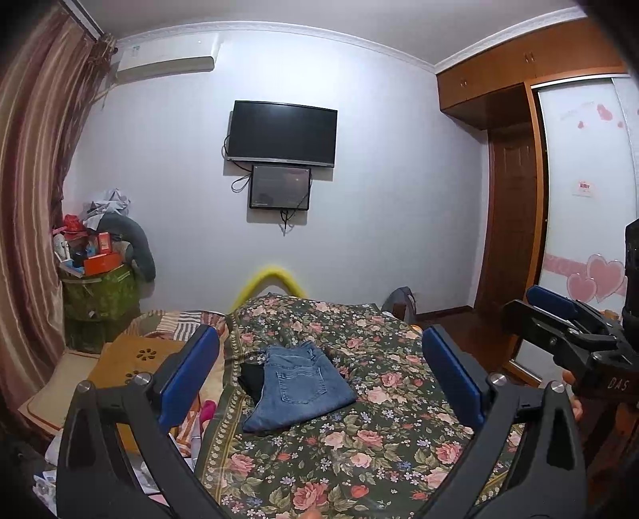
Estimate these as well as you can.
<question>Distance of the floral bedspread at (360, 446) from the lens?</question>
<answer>About 1.1 ft</answer>
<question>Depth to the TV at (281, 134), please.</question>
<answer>About 4.9 ft</answer>
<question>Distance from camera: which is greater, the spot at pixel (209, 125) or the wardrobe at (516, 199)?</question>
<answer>The wardrobe at (516, 199)</answer>
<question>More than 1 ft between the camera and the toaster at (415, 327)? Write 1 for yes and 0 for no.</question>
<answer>I can't see the toaster here.</answer>
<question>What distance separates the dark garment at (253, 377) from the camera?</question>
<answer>About 2.0 ft</answer>
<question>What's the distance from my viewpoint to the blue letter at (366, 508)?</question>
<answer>No blue letter in view, so I can't say.</answer>
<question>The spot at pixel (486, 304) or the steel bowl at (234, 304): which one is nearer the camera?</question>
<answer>No steel bowl in view, so I can't say.</answer>
